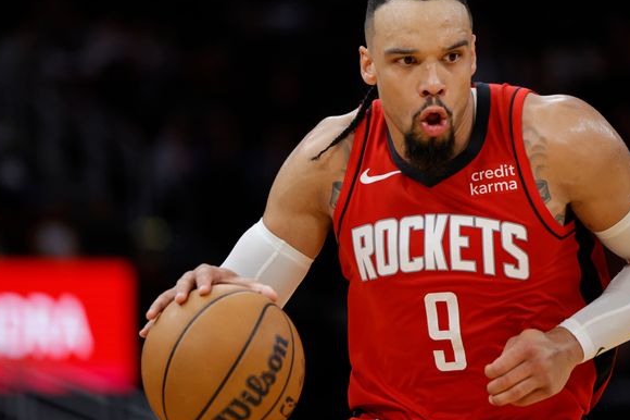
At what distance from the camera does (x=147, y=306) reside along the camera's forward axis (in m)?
25.6

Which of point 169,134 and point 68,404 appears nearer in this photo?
point 68,404

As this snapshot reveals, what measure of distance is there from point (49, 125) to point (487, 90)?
19117 millimetres

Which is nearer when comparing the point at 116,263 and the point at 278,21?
the point at 116,263

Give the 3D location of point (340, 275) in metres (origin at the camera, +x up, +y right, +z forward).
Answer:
(-0.63, 0.25, 26.58)

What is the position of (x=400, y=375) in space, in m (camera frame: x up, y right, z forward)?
(-0.55, 0.28, 9.19)

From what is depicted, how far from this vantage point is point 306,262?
392 inches

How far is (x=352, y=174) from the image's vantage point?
31.2ft

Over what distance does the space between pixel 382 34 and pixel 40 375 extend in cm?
1297

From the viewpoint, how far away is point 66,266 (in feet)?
77.1

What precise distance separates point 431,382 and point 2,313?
14.0 m

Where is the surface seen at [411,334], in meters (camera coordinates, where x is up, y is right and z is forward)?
(-0.41, 0.32, 9.09)

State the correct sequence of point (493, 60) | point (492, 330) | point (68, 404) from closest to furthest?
1. point (492, 330)
2. point (68, 404)
3. point (493, 60)

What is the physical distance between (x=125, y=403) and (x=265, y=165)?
7.73 meters

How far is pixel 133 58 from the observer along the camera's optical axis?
101ft

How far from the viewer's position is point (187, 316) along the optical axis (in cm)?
891

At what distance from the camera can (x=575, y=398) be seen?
30.2 ft

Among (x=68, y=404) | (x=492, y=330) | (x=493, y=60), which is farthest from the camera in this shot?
(x=493, y=60)

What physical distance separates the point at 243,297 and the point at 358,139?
3.05ft

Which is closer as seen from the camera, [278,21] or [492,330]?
[492,330]

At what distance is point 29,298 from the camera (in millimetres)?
22952

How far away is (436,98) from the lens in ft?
29.0

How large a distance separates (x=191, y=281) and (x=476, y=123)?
1.10m
